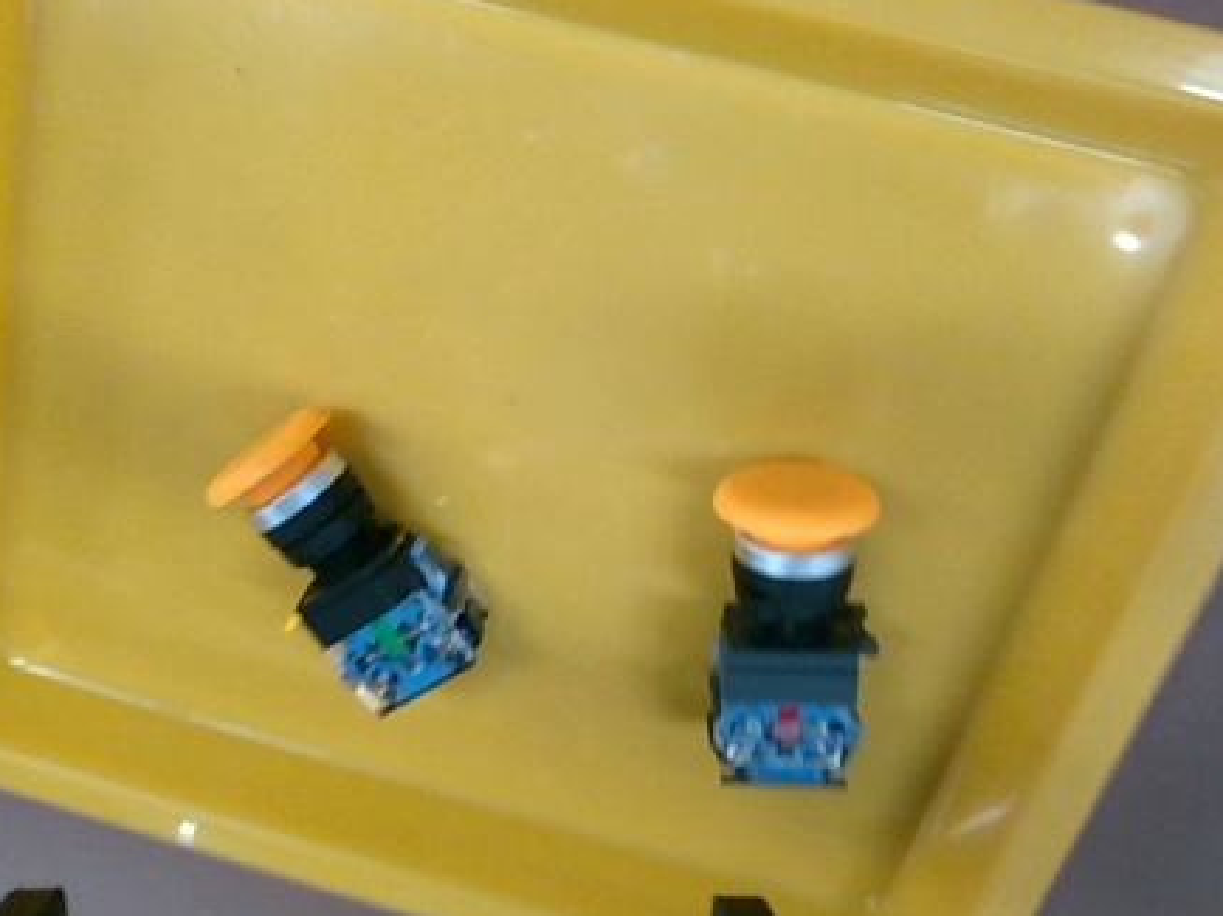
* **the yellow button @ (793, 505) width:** 3.9 centimetres
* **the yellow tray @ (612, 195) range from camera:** 26.4 centimetres
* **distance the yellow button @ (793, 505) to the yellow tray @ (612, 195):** 8.7 centimetres
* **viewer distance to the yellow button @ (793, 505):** 26.0 centimetres
